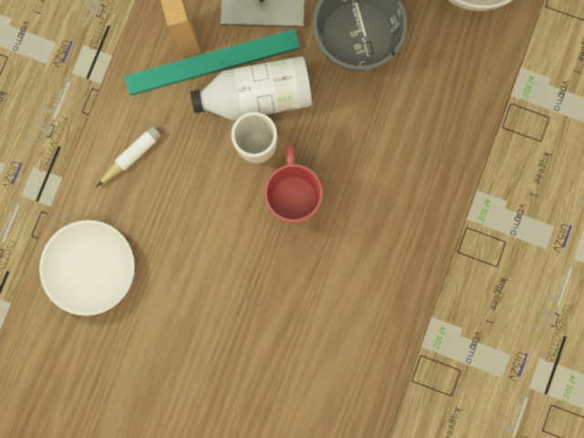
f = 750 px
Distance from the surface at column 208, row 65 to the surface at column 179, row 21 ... 120 millimeters
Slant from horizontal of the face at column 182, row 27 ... 90°
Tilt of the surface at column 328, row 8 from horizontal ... 74°
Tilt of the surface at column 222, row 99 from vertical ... 52°
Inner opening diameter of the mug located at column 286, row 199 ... 68 millimeters
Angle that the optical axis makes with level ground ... 85°
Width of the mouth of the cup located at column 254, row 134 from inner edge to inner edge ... 50 millimeters
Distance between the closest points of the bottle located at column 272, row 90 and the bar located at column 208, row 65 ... 19 millimeters
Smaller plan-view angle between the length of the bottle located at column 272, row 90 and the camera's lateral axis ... 11°
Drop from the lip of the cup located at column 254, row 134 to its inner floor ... 81 millimeters
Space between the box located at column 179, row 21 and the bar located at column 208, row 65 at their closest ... 5 millimeters
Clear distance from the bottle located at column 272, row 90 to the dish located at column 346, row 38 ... 25 millimeters
